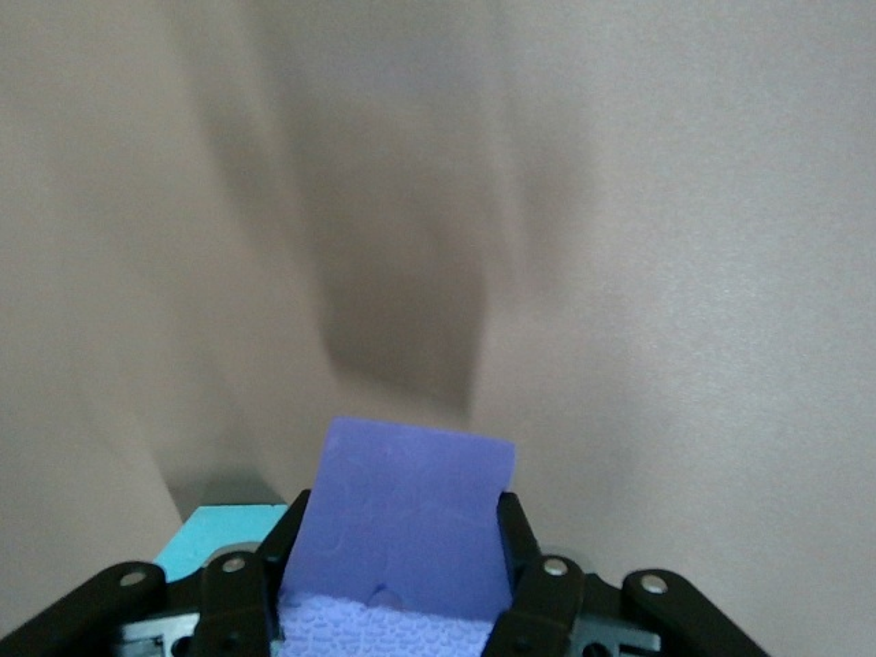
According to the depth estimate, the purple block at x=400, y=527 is 134 millimeters from the camera.
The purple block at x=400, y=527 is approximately 49 millimeters in width.
